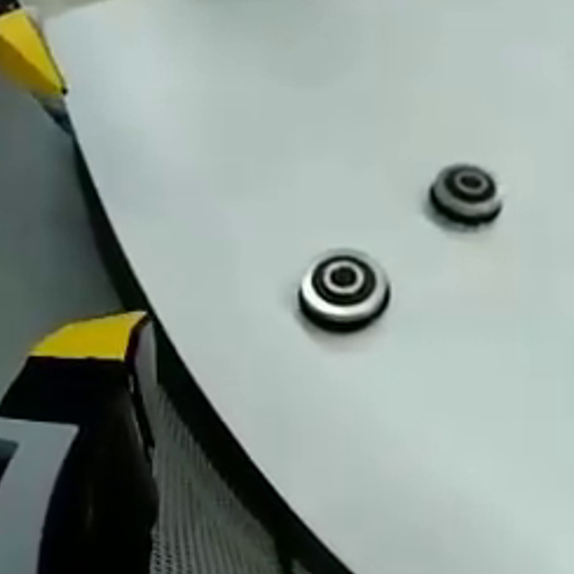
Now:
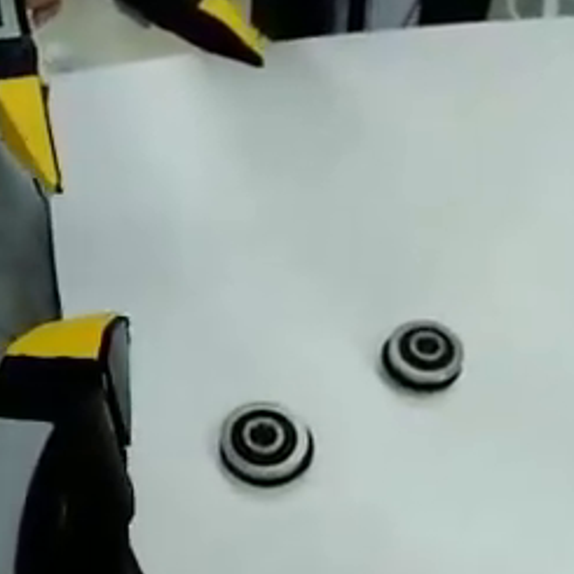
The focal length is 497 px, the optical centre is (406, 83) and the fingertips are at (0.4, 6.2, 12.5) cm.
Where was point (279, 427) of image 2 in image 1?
[358, 269]
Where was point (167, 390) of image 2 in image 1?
[232, 260]
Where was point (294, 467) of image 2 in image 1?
[375, 307]
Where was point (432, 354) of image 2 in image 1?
[476, 189]
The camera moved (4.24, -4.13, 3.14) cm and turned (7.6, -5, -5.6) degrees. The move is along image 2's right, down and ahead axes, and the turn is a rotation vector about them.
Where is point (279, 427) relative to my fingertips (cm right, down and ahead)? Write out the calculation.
Same point in image 1: (358, 269)
Lens distortion: too large to triangulate
Depth ≈ 18.1 cm
Right of the camera ≈ -5.7 cm
Down from the camera ≈ 15.7 cm
From the fingertips = (right, down, depth) − fingertips = (-5.7, 15.7, 18.1) − (0.4, 6.2, 12.5) = (-6.1, 9.5, 5.6) cm
Between the fingers? no
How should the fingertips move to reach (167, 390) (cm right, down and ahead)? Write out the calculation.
Same point in image 1: (232, 260)
Lens distortion: too large to triangulate
Depth ≈ 20.0 cm
Right of the camera ≈ -12.4 cm
Down from the camera ≈ 15.9 cm
From the fingertips = (right, down, depth) − fingertips = (-12.4, 15.9, 20.0) − (0.4, 6.2, 12.5) = (-12.8, 9.7, 7.5) cm
Between the fingers? no
